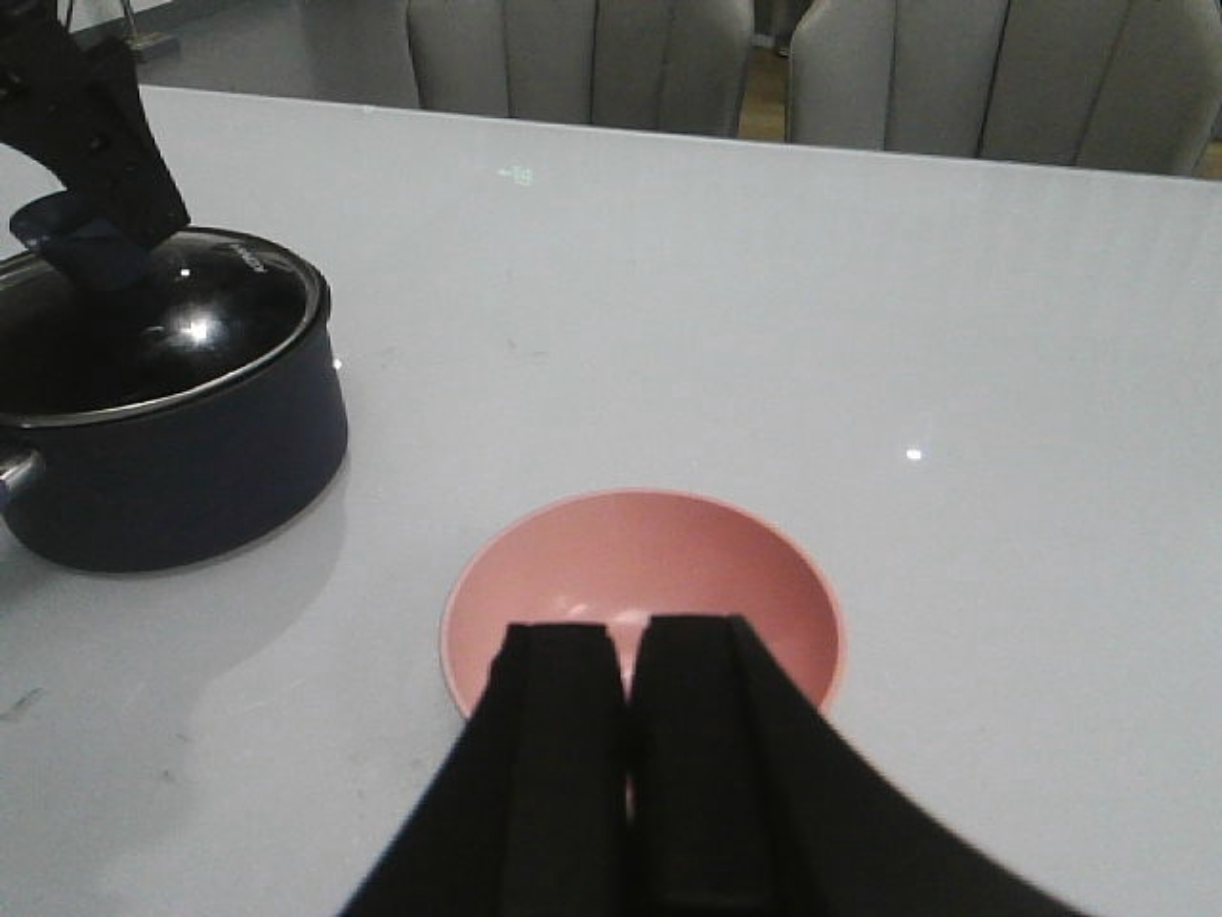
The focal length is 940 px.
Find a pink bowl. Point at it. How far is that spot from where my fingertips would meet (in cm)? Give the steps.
Where the fingertips would meet: at (630, 694), depth ≈ 11.7 cm
Pink bowl: at (650, 562), depth ≈ 37.7 cm
Forward = object depth - fingertip depth = 37.7 - 11.7 = 26.0 cm
Right of the fingertips ≈ 1.5 cm
Down from the fingertips ≈ 1.9 cm
Distance = sqrt(forward^2 + right^2 + down^2) = sqrt(26.0^2 + 1.5^2 + 1.9^2) = 26.1 cm
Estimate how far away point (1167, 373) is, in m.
0.532
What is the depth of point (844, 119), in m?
1.164
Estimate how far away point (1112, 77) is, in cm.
107.0
